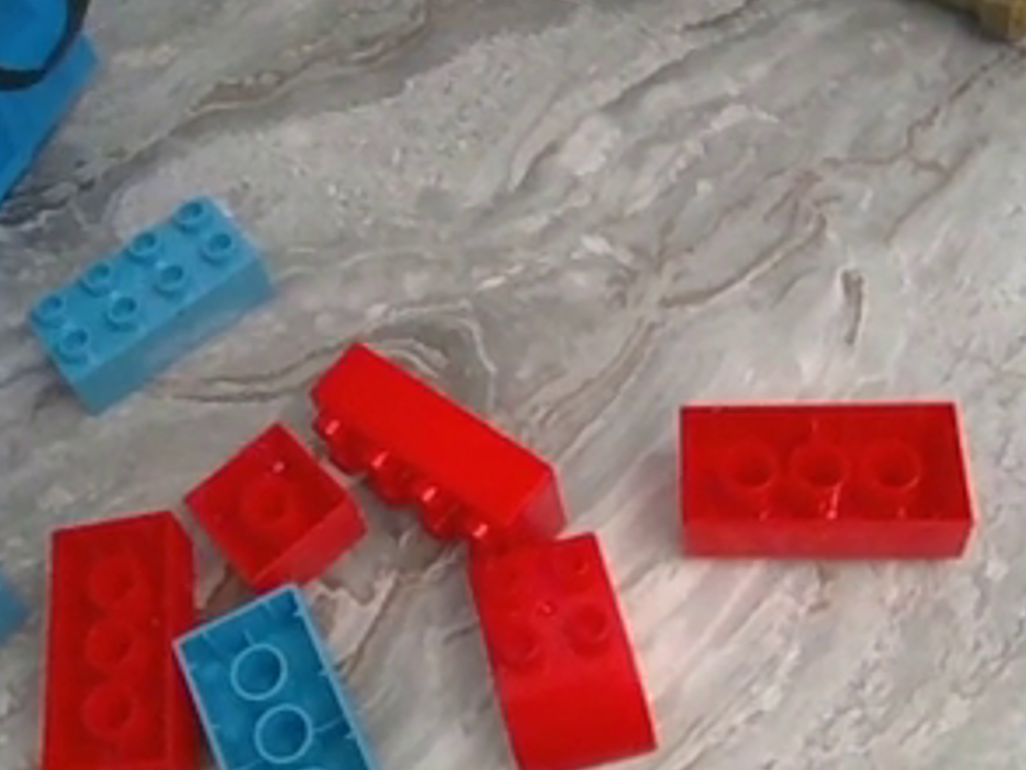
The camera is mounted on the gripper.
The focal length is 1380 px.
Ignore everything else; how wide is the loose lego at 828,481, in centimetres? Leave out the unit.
3.6
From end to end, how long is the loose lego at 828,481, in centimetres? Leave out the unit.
6.5
